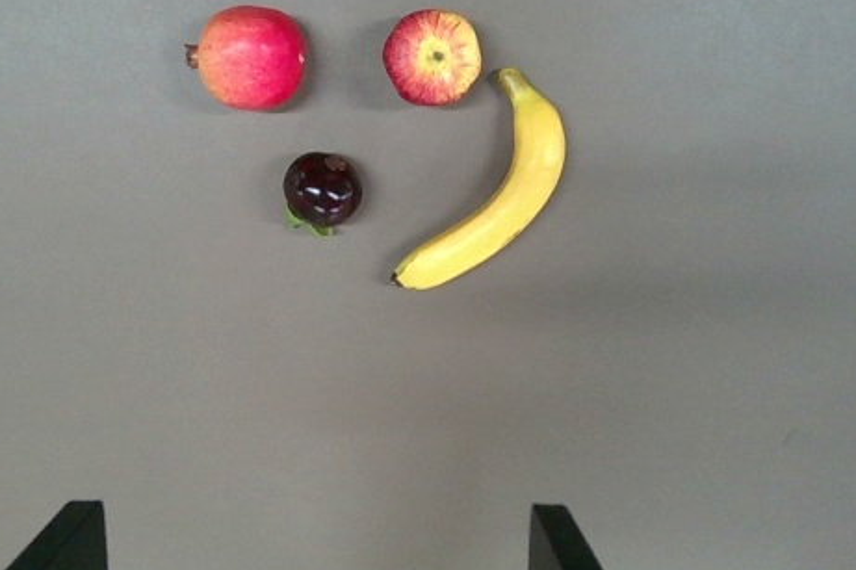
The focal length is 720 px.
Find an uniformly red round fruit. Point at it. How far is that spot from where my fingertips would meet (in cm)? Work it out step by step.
Where the fingertips would meet: at (317, 542), depth ≈ 16.4 cm
Uniformly red round fruit: at (251, 52), depth ≈ 50.5 cm
Ahead = object depth - fingertip depth = 50.5 - 16.4 = 34.1 cm
Right of the fingertips ≈ -6.8 cm
Down from the fingertips ≈ -21.5 cm
Total distance = sqrt(ahead^2 + right^2 + down^2) = sqrt(34.1^2 + (-6.8)^2 + (-21.5)^2) = 40.9 cm
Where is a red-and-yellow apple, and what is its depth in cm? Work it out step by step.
Location: (433, 47)
Edge pixels: (383, 57), (479, 57)
Apparent size = 479 - 383 = 96 px
Actual size ≈ 6.8 cm
Depth = focal length * actual size / apparent size = 720 * 6.8 / 96 = 51.0 cm
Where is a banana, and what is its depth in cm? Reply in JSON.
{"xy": [491, 229], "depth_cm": 56.2}
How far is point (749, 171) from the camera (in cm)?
58.2
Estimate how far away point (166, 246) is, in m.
0.61
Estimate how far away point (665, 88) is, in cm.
56.8
